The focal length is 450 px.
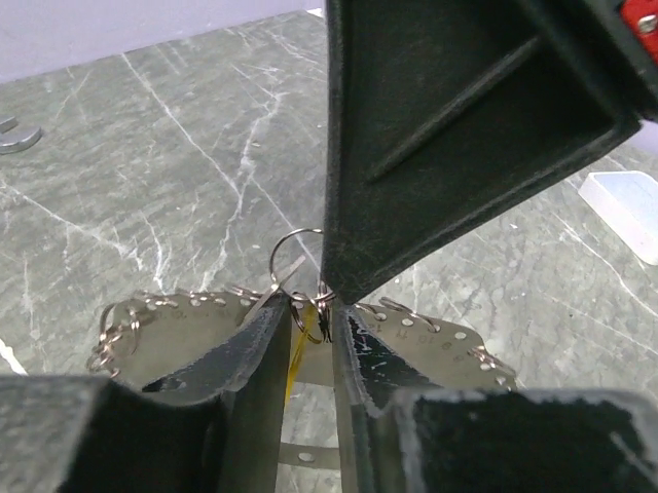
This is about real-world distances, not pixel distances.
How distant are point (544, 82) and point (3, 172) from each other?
1.362 ft

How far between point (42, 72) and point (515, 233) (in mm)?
521

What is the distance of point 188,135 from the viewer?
0.43 meters

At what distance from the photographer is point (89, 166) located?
37.9 centimetres

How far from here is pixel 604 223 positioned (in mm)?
405

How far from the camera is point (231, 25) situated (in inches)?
25.51

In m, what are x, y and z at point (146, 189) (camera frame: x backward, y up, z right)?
(-0.368, 0.047, -0.151)

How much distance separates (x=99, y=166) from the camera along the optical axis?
1.249 feet

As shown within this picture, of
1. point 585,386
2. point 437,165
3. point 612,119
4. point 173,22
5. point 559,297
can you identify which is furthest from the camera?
point 173,22

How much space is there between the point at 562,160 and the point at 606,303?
0.30 m

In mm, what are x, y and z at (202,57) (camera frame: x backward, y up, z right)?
(-558, 239, -160)

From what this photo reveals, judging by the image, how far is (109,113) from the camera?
442 mm

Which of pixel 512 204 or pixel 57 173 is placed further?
pixel 57 173

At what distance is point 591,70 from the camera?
0.250 ft

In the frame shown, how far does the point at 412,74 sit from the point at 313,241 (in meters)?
0.25

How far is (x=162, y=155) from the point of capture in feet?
1.32

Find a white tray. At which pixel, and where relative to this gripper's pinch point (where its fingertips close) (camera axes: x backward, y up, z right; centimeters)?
(651, 216), offset (-23.5, 4.5, 28.8)
